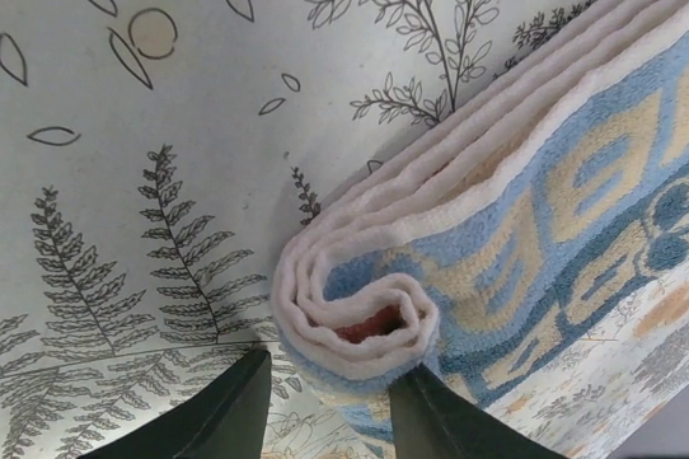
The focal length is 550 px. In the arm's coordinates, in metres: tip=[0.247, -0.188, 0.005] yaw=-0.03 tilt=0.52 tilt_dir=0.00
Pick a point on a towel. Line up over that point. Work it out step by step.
Towel: at (675, 113)
Going straight down, the gripper lands at: (325, 356)
Offset right in the image ≈ 0.101 m
Offset up in the image ≈ 0.048 m
Image right, in the arm's axes = (cos(yaw), sin(yaw)) = (cos(-0.03), sin(-0.03)) = (1.000, -0.030)
Image up, in the arm's axes = (-sin(yaw), cos(yaw)) = (0.030, 1.000)
Move = offset right * image right + offset up * image up = 0.101 * (1.000, -0.030) + 0.048 * (0.030, 1.000) = (0.102, 0.045) m
Goal = tip + move = (0.247, -0.188) + (0.102, 0.045) = (0.349, -0.143) m
Distance to move = sqrt(0.102^2 + 0.045^2) = 0.111 m
Already lined up (within 0.02 m)? 0.111 >= 0.02, so no
